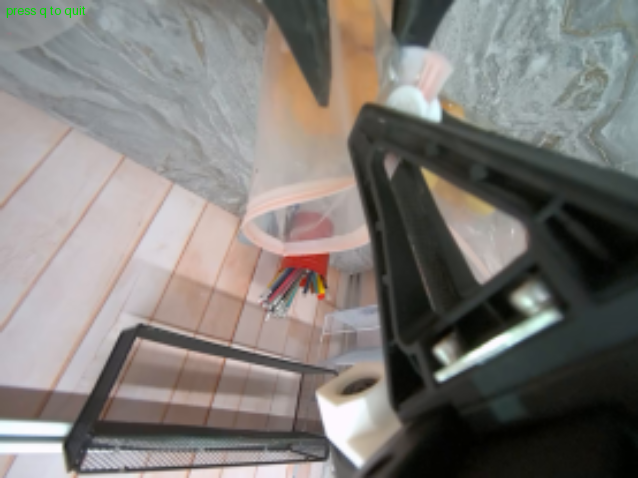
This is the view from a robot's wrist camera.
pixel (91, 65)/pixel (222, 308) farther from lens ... Pixel (222, 308).
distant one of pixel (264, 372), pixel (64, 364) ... Pixel (264, 372).
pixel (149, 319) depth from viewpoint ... 497 millimetres.
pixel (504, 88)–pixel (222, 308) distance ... 579 millimetres.
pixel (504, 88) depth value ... 282 millimetres.
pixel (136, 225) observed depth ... 519 millimetres.
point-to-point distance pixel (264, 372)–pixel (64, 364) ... 304 millimetres.
